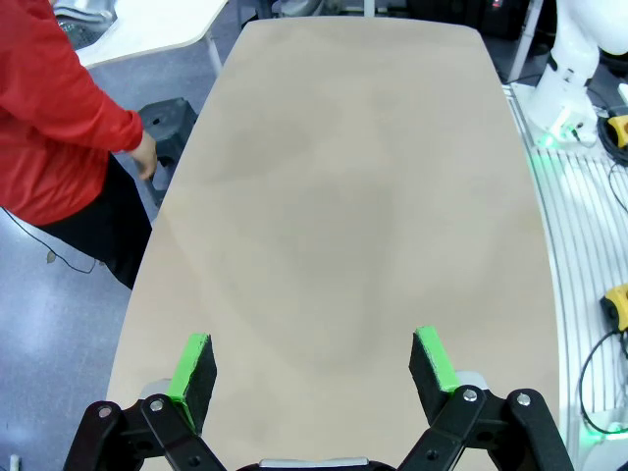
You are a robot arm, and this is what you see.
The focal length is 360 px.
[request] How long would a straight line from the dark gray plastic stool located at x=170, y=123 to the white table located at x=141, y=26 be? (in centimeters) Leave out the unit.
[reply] 46.8
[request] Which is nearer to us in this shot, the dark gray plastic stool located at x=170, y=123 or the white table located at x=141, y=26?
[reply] white table
